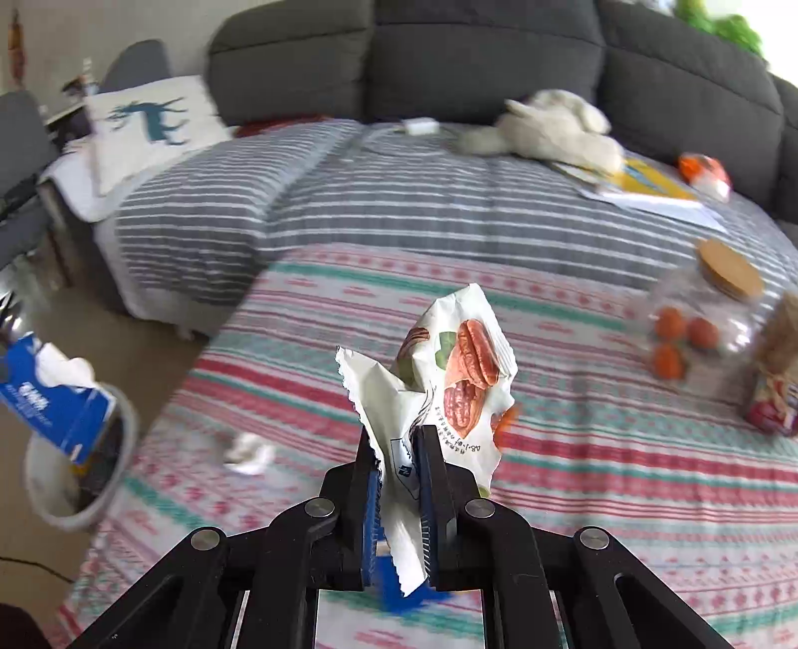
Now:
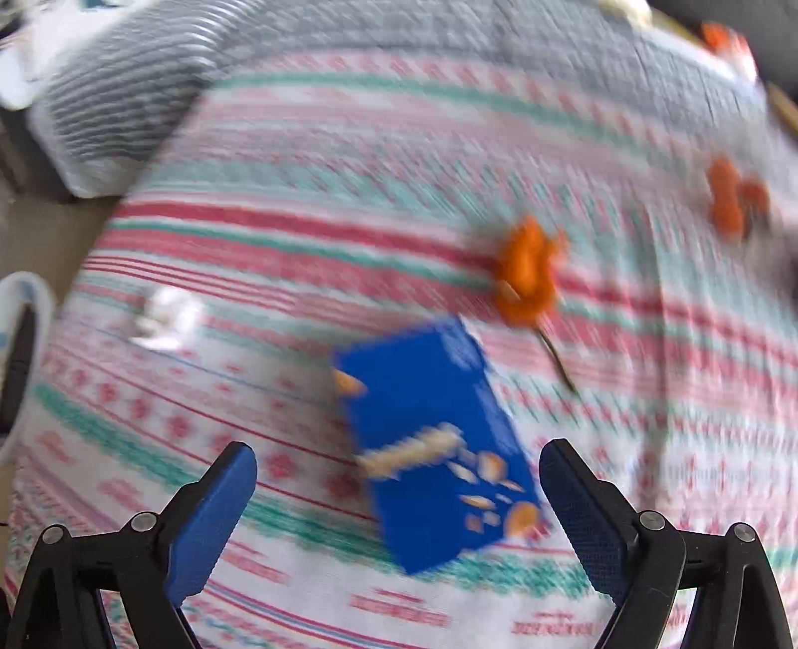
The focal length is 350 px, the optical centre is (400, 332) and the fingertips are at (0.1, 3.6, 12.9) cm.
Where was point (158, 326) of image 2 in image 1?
[243, 458]
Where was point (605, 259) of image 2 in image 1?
[550, 417]
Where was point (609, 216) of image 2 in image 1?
[558, 385]
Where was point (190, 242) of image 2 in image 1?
[260, 400]
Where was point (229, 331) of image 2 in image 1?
[291, 467]
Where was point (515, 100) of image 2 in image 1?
[495, 292]
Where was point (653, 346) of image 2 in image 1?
[580, 481]
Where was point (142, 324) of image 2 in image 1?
[231, 455]
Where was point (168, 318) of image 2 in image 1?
[250, 454]
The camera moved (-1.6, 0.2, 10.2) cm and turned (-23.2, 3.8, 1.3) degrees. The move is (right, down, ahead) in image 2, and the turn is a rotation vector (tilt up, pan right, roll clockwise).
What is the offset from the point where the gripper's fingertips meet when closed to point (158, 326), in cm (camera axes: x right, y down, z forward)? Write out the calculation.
Match in image 1: (243, 458)
Lens distortion: too large to triangulate
Depth ≈ 14.2 cm
Right of the camera ≈ -11.9 cm
Down from the camera ≈ -0.3 cm
Offset = (right, down, depth) − fingertips = (-11.9, -0.3, 14.2) − (0.1, 3.6, 12.9) = (-12.0, -3.9, 1.3) cm
Between the fingers? no
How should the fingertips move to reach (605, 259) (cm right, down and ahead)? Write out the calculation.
Match in image 1: (550, 417)
Lens distortion: too large to triangulate
Depth ≈ 17.8 cm
Right of the camera ≈ 12.1 cm
Down from the camera ≈ -4.3 cm
Offset = (right, down, depth) − fingertips = (12.1, -4.3, 17.8) − (0.1, 3.6, 12.9) = (12.0, -7.9, 4.9) cm
Between the fingers? no
